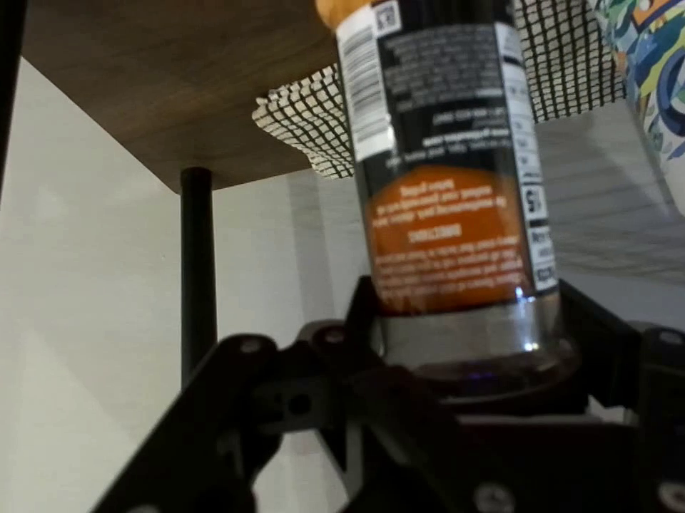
Prompt: Check which of the surface at (x=423, y=83) and the surface at (x=242, y=291) is farther from the camera.
Response: The surface at (x=242, y=291).

Prompt: Calculate the distance from the surface at (x=242, y=291) to the surface at (x=275, y=272). Report lengths in millimetres.
Response: 41 mm.

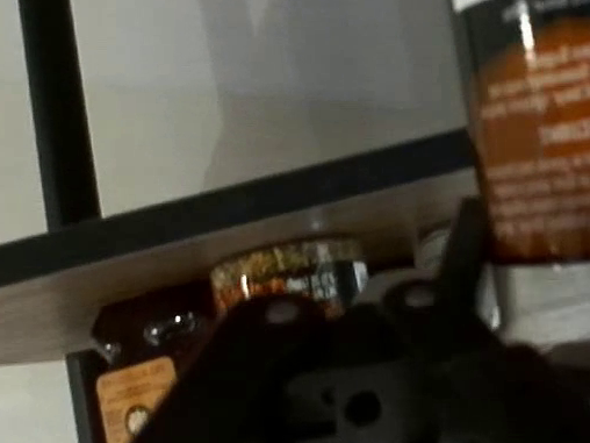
Prompt: Check which of the surface at (x=582, y=363) and the surface at (x=230, y=259) is farther from the camera.
Response: The surface at (x=230, y=259).

Prompt: Calculate the distance from the surface at (x=340, y=33) to the surface at (x=582, y=363). Report lengths in millimetres.
Response: 544 mm.

